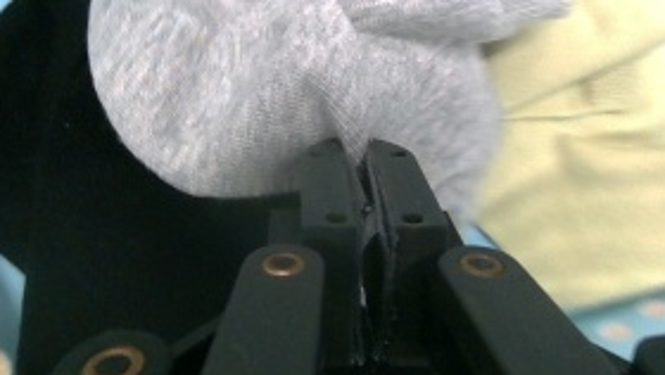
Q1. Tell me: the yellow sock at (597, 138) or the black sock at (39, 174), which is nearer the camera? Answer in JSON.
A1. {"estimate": "black sock"}

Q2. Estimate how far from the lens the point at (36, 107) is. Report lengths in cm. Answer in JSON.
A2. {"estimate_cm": 14.3}

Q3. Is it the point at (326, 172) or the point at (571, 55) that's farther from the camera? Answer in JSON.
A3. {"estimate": "point at (571, 55)"}

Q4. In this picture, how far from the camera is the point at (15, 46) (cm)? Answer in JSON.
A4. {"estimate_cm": 13.8}

